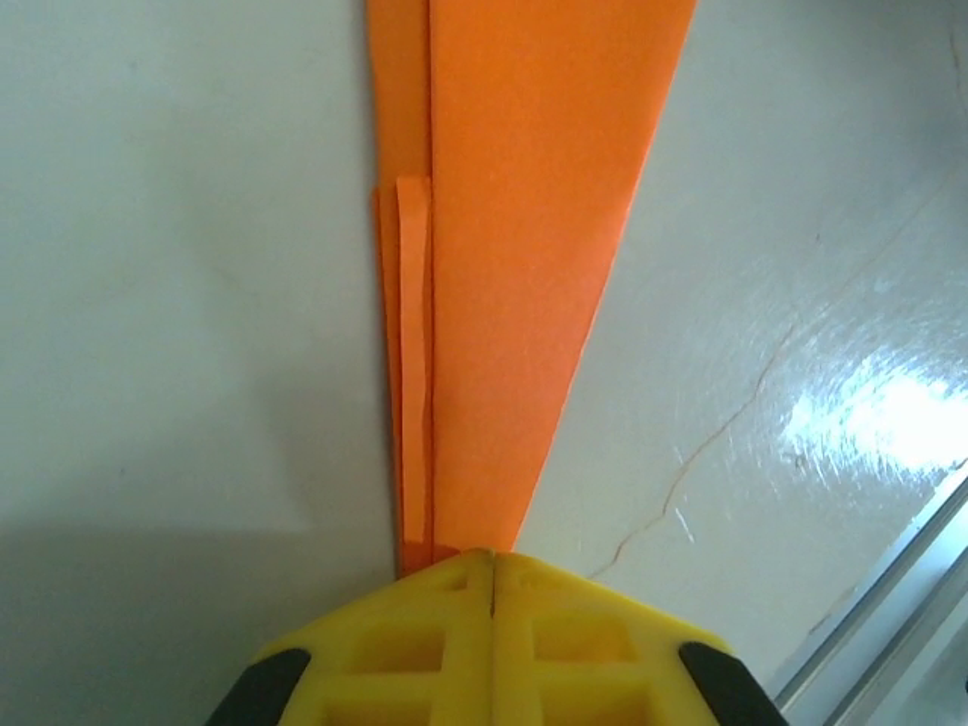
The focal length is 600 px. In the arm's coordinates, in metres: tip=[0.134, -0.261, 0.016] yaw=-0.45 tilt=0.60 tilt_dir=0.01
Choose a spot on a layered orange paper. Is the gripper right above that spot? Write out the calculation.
Layered orange paper: pixel (519, 106)
Where the gripper would land: (483, 573)
Error right in the image ≈ 0.003 m
Error up in the image ≈ 0.070 m
Image right, in the arm's axes = (cos(yaw), sin(yaw)) = (cos(-0.45), sin(-0.45)) = (0.900, -0.435)
Image up, in the arm's axes = (-sin(yaw), cos(yaw)) = (0.435, 0.900)
Move = error right * image right + error up * image up = 0.003 * (0.900, -0.435) + 0.070 * (0.435, 0.900) = (0.033, 0.062) m
New position = tip + move = (0.134, -0.261) + (0.033, 0.062) = (0.167, -0.199) m
Distance to move = sqrt(0.033^2 + 0.062^2) = 0.070 m
Lined up (within 0.02 m)? 0.070 >= 0.02, so no
